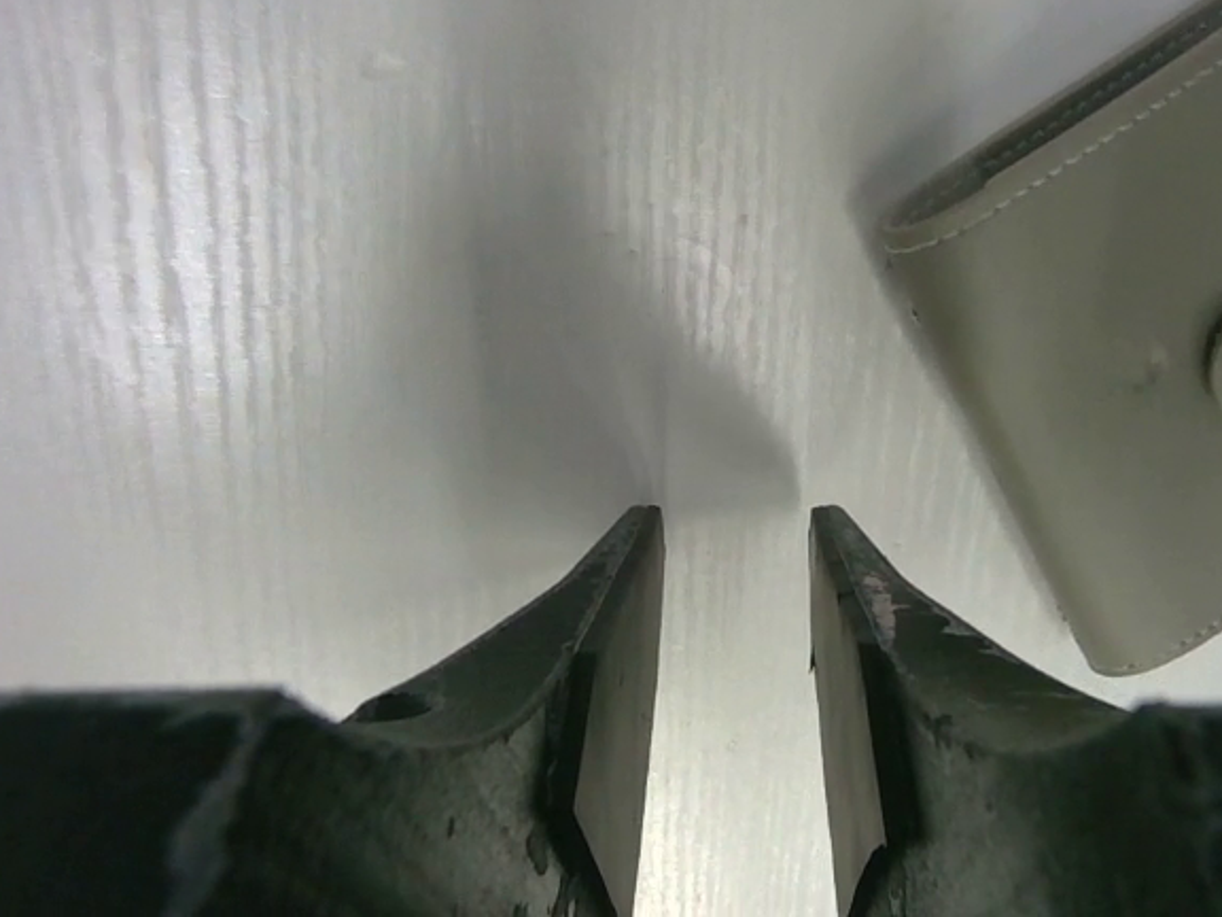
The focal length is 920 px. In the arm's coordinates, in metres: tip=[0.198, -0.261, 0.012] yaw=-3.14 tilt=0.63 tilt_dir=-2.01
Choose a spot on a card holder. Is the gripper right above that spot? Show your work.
Card holder: pixel (1127, 257)
Where the gripper would land: (726, 513)
Error right in the picture: about 0.059 m
Error up in the picture: about 0.043 m
Picture right, in the arm's axes = (cos(yaw), sin(yaw)) = (cos(-3.14), sin(-3.14)) = (-1.000, -0.002)
Picture up, in the arm's axes = (-sin(yaw), cos(yaw)) = (0.002, -1.000)
Move = error right * picture right + error up * picture up = 0.059 * (-1.000, -0.002) + 0.043 * (0.002, -1.000) = (-0.059, -0.043) m
Target = tip + move = (0.198, -0.261) + (-0.059, -0.043) = (0.139, -0.304) m
Length of the move = sqrt((-0.059)^2 + (-0.043)^2) = 0.073 m
Lined up (within 0.02 m)? 0.073 >= 0.02, so no
